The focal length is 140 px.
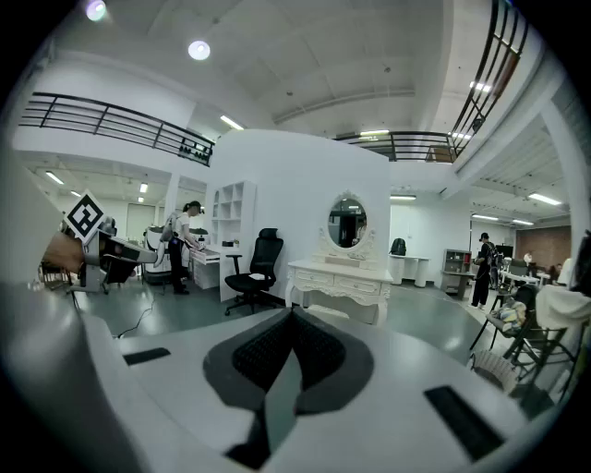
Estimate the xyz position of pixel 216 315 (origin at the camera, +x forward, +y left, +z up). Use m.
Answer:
(1.492, 0.971, -0.936)

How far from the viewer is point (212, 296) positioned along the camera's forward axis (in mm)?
1968

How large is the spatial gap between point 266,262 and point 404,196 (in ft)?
12.48

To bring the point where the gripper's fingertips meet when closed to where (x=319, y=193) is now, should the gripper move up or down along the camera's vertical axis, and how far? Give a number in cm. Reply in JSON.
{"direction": "up", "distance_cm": 63.3}

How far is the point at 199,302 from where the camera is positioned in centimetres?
170.4

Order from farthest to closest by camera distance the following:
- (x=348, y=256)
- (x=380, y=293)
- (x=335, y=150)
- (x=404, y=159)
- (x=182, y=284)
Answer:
1. (x=404, y=159)
2. (x=182, y=284)
3. (x=335, y=150)
4. (x=348, y=256)
5. (x=380, y=293)

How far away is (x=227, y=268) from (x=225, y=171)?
2149mm

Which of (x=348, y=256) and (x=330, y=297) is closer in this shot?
(x=348, y=256)

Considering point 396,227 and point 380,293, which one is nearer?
point 380,293

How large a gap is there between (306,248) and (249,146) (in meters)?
2.26

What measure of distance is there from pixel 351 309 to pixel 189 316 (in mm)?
1953

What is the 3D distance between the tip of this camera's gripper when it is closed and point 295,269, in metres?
1.29

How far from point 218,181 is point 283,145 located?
5.894ft

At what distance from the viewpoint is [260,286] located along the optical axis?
1590 millimetres

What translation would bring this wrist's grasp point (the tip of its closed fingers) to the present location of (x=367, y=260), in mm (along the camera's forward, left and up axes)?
(1195, -730, -154)

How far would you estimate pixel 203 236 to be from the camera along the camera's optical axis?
106.21 inches

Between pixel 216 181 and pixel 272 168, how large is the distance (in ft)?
5.57

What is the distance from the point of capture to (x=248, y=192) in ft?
6.95

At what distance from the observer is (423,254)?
3066 mm

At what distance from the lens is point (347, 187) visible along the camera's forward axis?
1509mm

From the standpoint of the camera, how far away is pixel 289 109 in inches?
167.80

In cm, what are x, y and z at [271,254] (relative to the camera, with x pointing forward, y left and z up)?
(187.6, 32.0, -19.3)

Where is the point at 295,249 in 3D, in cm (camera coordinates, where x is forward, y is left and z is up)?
(186.3, -0.5, -12.9)

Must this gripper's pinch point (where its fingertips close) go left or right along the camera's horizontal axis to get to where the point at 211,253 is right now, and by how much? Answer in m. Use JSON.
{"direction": "left", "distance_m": 1.193}

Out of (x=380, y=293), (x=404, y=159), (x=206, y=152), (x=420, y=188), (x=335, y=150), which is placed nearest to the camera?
(x=380, y=293)

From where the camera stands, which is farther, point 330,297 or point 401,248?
point 401,248

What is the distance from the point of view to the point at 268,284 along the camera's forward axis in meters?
1.61
